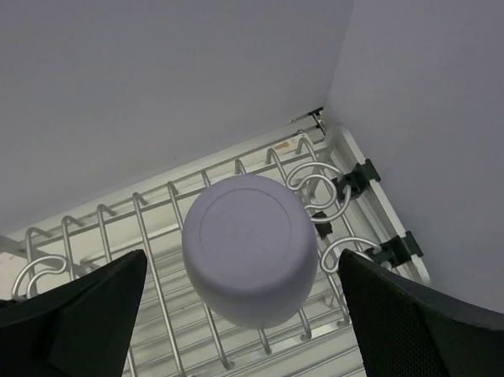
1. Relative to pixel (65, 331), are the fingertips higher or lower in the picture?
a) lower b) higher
b
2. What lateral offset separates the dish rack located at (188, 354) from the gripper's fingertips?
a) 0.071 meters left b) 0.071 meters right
a
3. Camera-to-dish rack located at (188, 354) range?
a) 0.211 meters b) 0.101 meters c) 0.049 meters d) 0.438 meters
d
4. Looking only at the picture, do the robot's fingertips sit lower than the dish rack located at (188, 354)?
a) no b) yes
a
